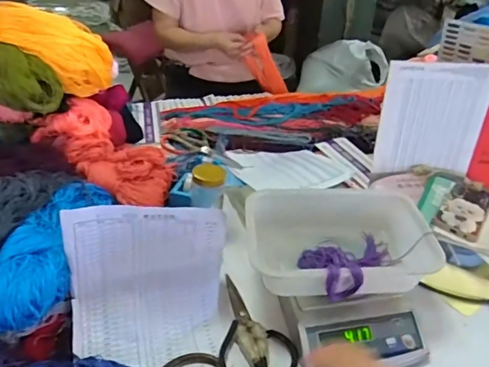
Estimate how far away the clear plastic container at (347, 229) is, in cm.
71.6
